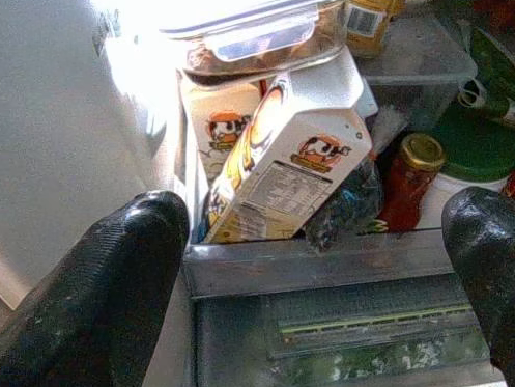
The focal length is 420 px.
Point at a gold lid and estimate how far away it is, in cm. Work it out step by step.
Pixel: (423, 150)
Endpoints: (402, 142), (443, 162)
Apparent size = √((443 − 402)² + (162 − 142)²) = 46 px
Actual size ≈ 3.7 cm
Depth = focal length × actual size / apparent size = 420 × 3.7 / 46 = 33.8 cm
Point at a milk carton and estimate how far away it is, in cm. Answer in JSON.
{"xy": [286, 161], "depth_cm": 31.1}
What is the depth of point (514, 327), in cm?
7.3
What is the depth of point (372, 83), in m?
0.34
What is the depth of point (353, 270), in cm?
44.9
